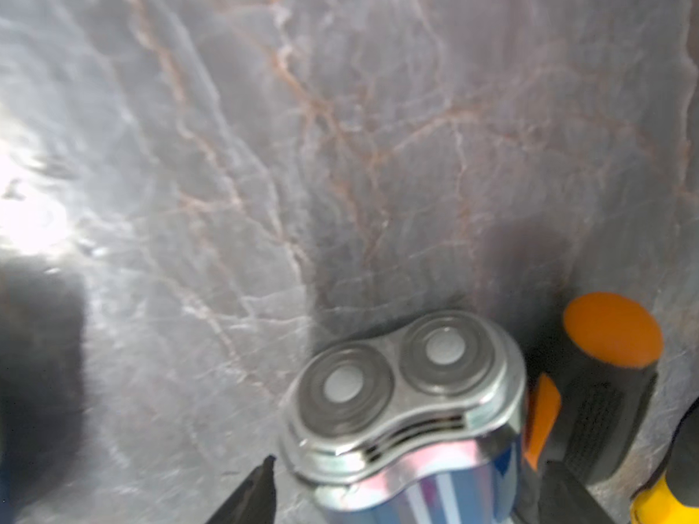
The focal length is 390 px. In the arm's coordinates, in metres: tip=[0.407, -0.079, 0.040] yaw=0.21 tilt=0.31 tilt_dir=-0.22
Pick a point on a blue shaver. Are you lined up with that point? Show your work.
Blue shaver: at (420, 504)
Spot straight below the gripper: (404, 490)
Error right in the image ≈ 0.002 m
Error up in the image ≈ 0.008 m (measured parallel to the ground, though from here the point appears below the landing spot)
Image right, in the arm's axes = (cos(yaw), sin(yaw)) = (cos(0.21), sin(0.21)) = (0.978, 0.208)
Image up, in the arm's axes = (-sin(yaw), cos(yaw)) = (-0.208, 0.978)
Move = error right × image right + error up × image up = 0.002 × (0.978, 0.208) + 0.008 × (-0.208, 0.978) = (0.000, 0.008) m
Goal = tip + move = (0.407, -0.079) + (0.000, 0.008) = (0.407, -0.071) m
Length of the move = √(0.000² + 0.008²) = 0.008 m
Lined up (within 0.02 m)? 0.008 < 0.02, so yes
